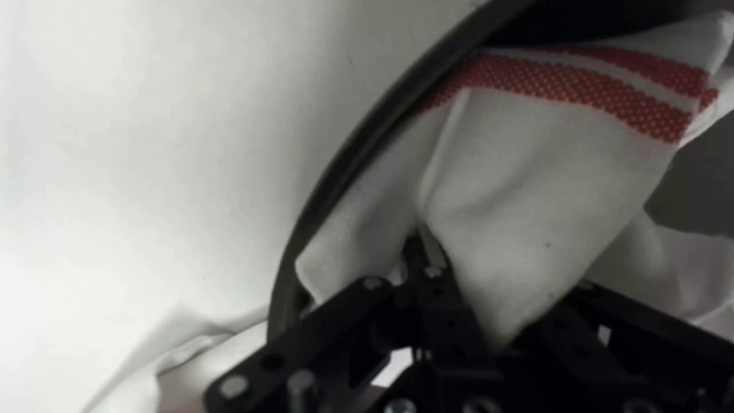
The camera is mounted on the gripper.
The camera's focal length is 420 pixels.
1. Judging by depth only, is the point at (194, 178) nearer to the viewer than the point at (655, 158)?
no
2. what is distance of the point at (265, 39) to the camera
(Unit: centimetres) Leave out the unit.
15.0
3. Along the viewing direction, how far away is the point at (520, 101) (centimetres)? Leave out the unit.
13.1
4. Compute the norm of the vector from the point at (344, 65) to the point at (520, 101). (Unit: centimetres) Leave out the unit.
6.4
5. Checking: how far is the point at (344, 65) from my camera right now (centimetres)? Leave out the unit.
15.5
6. The point at (340, 380) — depth (centimetres)? Leave out the unit.
10.2
7. How much distance separates the camera from the point at (629, 69) (centimetres)? Leave out the unit.
12.1
